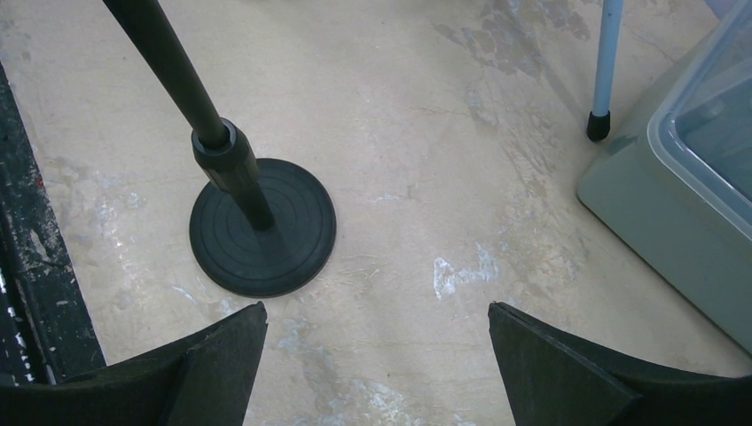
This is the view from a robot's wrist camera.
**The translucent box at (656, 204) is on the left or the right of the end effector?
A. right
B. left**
A.

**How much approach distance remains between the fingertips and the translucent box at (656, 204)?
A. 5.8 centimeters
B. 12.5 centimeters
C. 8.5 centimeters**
B.

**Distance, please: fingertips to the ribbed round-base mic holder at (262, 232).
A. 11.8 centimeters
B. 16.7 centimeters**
B.

